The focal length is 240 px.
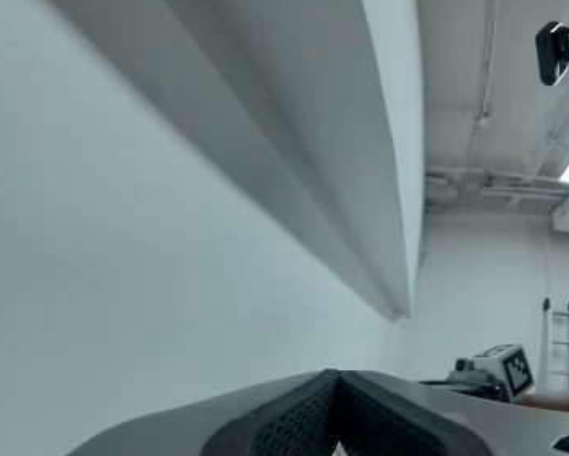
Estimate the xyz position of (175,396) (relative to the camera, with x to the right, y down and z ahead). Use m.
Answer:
(-0.154, 0.218, 0.277)

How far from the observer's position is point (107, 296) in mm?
223

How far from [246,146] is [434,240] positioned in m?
3.775

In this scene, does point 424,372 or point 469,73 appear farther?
point 424,372

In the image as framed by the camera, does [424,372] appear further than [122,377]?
Yes

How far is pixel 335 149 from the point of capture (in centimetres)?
48.5

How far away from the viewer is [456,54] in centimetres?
145.8

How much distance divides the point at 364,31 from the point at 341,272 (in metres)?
0.717

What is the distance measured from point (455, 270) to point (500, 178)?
1.479 metres

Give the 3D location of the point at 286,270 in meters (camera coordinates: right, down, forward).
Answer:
(0.004, 0.093, 0.529)

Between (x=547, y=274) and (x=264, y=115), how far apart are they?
13.795 ft

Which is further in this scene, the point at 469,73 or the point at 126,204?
the point at 469,73

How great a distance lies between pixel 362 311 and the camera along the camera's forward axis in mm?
1161

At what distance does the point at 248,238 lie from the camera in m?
0.418

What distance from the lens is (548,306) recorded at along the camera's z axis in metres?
1.991

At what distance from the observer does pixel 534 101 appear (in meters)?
1.528

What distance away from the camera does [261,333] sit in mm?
453

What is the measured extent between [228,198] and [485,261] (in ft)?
12.733

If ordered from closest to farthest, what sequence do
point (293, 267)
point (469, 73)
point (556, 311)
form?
1. point (293, 267)
2. point (469, 73)
3. point (556, 311)

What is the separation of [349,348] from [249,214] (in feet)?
2.921

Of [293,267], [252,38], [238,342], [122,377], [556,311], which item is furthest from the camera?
[556,311]

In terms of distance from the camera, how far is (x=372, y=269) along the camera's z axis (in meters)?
1.196

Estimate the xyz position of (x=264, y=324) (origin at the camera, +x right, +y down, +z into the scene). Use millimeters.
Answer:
(-44, 187, 460)
